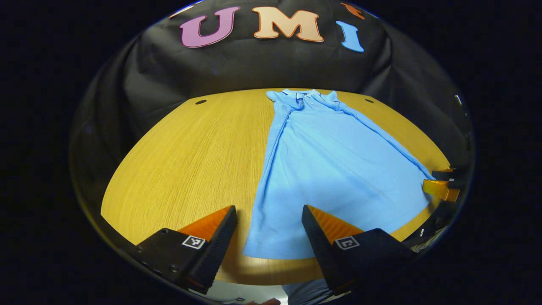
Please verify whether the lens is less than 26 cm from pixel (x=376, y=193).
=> Yes
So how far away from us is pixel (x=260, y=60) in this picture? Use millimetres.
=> 474 mm from the camera.
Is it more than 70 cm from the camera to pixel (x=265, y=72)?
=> No
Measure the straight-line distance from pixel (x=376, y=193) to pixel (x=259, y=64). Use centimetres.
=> Around 67.1 cm, point to point.
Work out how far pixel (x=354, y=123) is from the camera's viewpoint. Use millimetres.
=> Around 301 mm.
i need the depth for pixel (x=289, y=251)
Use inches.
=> 4.3 in.
